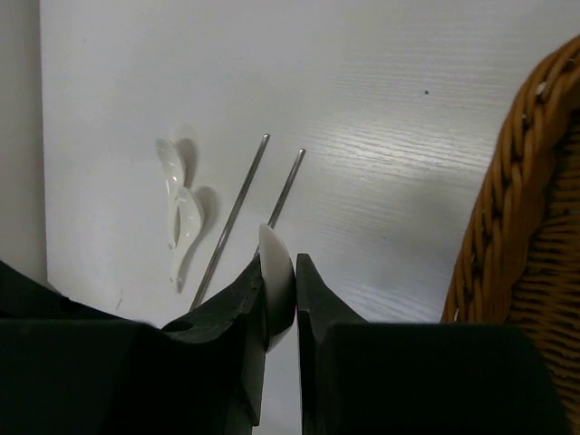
Could you tell me how far apart the spot at pixel <537, 82> and the spot at pixel <101, 254> really are?
[A] 960 millimetres
[B] 309 millimetres
[C] 544 millimetres
[D] 175 millimetres
[C] 544 millimetres
What is the depth value of the spot at pixel <38, 78>?
[A] 216 millimetres
[B] 357 millimetres
[C] 976 millimetres
[D] 590 millimetres
[D] 590 millimetres
Estimate the distance between the camera and the spot at pixel <257, 207>.
[A] 115 millimetres
[B] 319 millimetres
[C] 191 millimetres
[B] 319 millimetres
How far from the camera would you say the spot at pixel <59, 118> is?
[A] 554 millimetres
[B] 1131 millimetres
[C] 272 millimetres
[A] 554 millimetres
How far back from the lens is the spot at pixel <101, 254>?
[A] 1699 millimetres
[B] 3095 millimetres
[C] 512 millimetres
[D] 933 millimetres
[C] 512 millimetres
Which is at less depth: the spot at pixel <281, 24> or the spot at pixel <38, 24>?
[A] the spot at pixel <281, 24>
[B] the spot at pixel <38, 24>
[A] the spot at pixel <281, 24>
